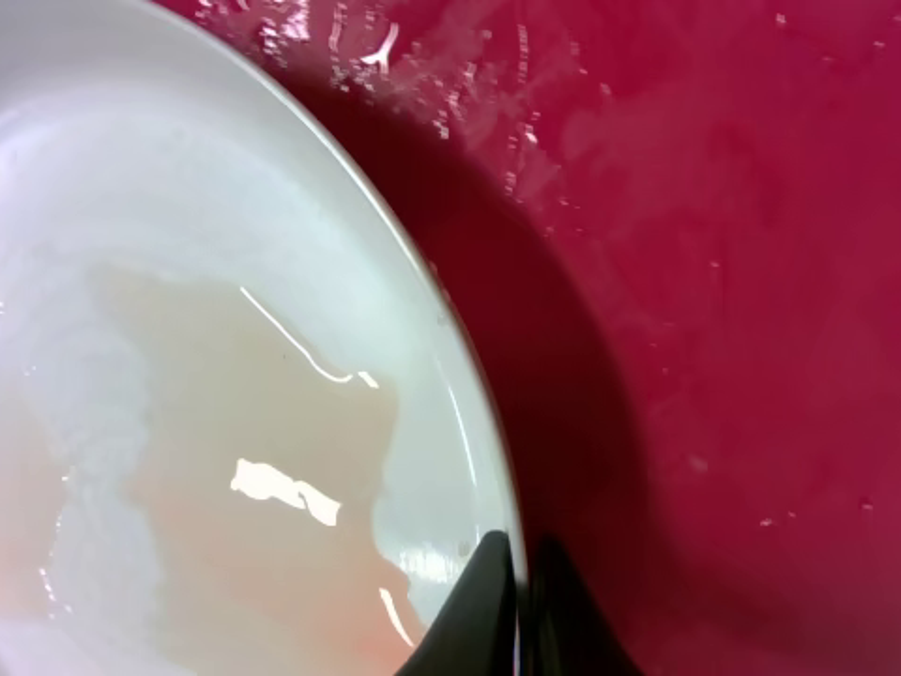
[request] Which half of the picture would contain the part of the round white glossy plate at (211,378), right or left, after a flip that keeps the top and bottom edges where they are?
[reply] right
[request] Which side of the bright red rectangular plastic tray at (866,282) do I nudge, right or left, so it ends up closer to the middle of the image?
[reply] right
